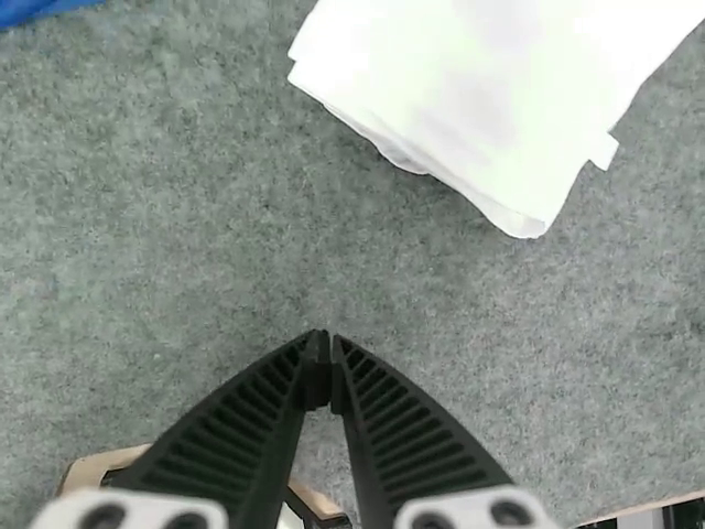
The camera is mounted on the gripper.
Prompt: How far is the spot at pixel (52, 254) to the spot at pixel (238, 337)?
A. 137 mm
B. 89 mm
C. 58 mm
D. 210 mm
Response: B. 89 mm

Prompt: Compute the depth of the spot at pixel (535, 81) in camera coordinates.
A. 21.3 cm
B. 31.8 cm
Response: A. 21.3 cm

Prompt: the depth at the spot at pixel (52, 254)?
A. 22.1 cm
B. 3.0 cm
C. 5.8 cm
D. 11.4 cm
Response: A. 22.1 cm

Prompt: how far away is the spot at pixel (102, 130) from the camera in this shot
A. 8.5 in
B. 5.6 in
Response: A. 8.5 in

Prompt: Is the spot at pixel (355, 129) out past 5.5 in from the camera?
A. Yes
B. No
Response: A. Yes

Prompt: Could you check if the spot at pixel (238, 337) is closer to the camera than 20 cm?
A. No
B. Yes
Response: A. No

